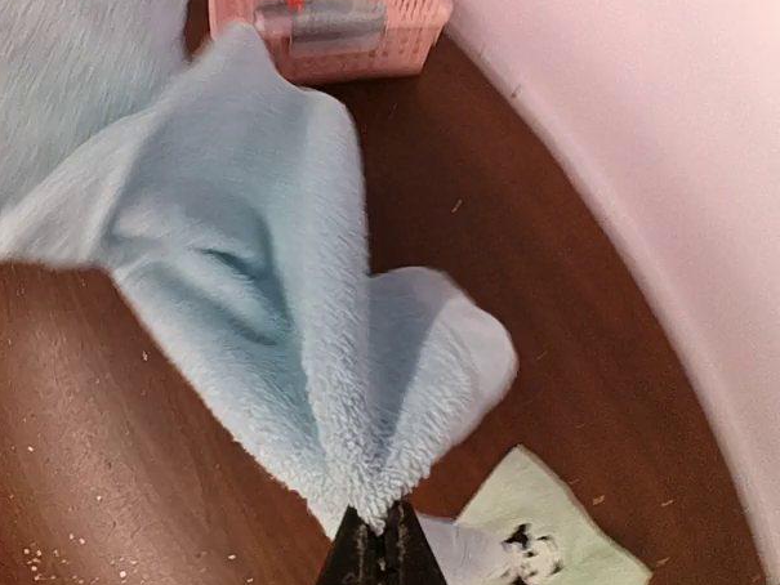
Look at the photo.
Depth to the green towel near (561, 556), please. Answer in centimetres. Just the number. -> 26.8
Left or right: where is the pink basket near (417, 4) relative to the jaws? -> right
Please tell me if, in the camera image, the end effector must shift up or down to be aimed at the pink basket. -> up
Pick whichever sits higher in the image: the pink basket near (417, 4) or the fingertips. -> the pink basket near (417, 4)
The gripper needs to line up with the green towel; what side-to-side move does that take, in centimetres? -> right 14.1
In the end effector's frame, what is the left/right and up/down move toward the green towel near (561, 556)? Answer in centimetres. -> right 14.1 and down 20.9
